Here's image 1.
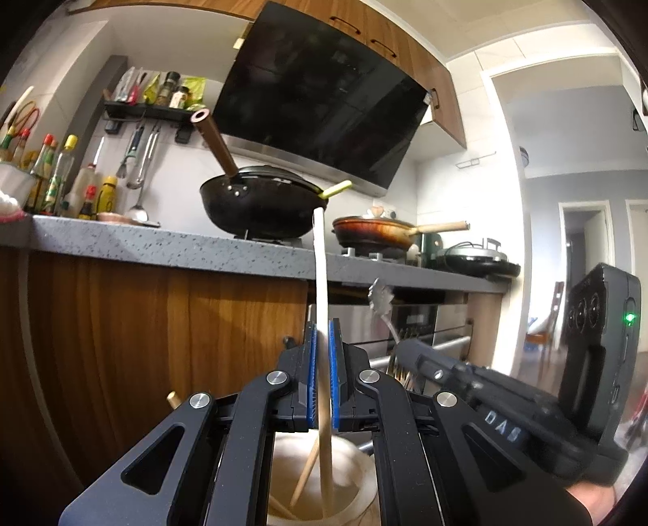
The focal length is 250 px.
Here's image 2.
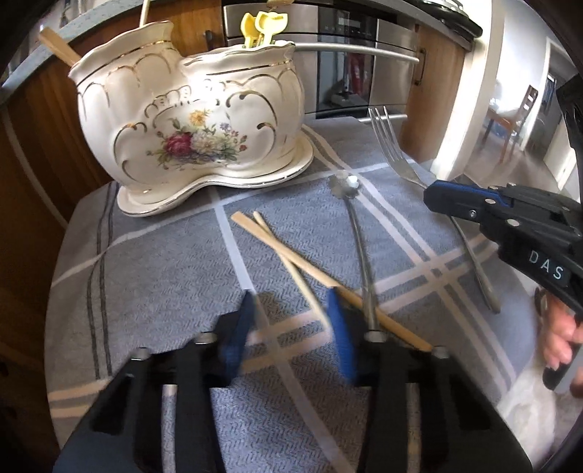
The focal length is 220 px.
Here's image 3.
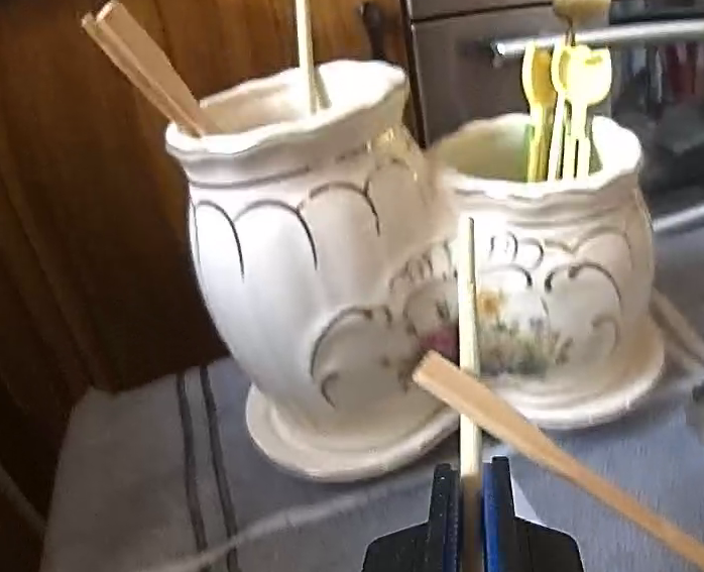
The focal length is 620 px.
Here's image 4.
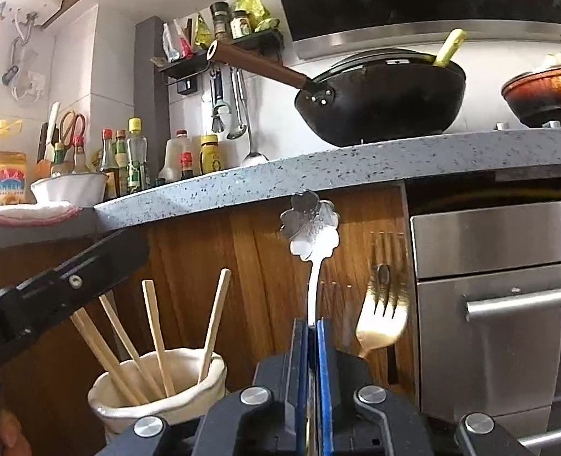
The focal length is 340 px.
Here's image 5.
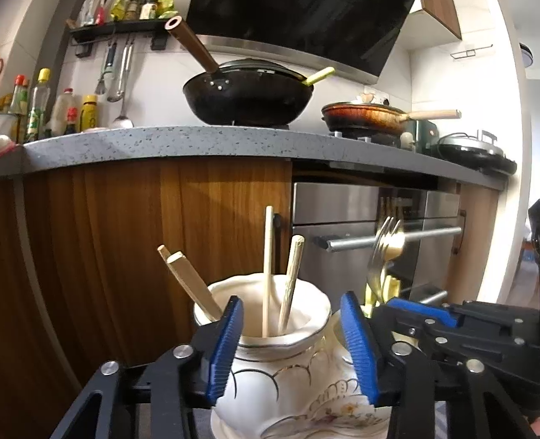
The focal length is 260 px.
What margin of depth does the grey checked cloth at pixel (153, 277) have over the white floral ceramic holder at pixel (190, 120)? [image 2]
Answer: The difference in camera distance, the grey checked cloth at pixel (153, 277) minus the white floral ceramic holder at pixel (190, 120), is 0.9 inches.
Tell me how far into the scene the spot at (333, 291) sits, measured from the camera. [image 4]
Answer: The picture puts the spot at (333, 291) at a depth of 15.6 inches.
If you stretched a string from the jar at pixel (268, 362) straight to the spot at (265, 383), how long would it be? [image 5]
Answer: A string stretched from the jar at pixel (268, 362) to the spot at (265, 383) would measure 0.6 inches.
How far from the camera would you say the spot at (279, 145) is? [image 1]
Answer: The picture puts the spot at (279, 145) at a depth of 34.5 inches.
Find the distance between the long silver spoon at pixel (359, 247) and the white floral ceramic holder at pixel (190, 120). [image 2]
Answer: distance from the long silver spoon at pixel (359, 247) to the white floral ceramic holder at pixel (190, 120) is roughly 5.5 inches
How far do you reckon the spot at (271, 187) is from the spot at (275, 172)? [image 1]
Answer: The distance separating the spot at (271, 187) and the spot at (275, 172) is roughly 1.4 inches.
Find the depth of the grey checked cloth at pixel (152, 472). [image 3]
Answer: The distance between the lens and the grey checked cloth at pixel (152, 472) is 11.1 inches.
